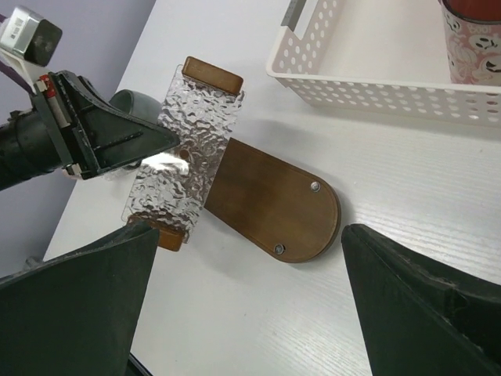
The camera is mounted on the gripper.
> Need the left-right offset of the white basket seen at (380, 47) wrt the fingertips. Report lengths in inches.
right by 6.0 in
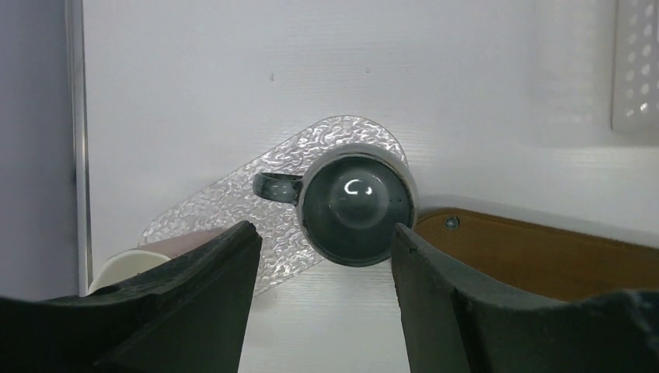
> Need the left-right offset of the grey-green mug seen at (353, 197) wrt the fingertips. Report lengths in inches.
right by 0.7 in
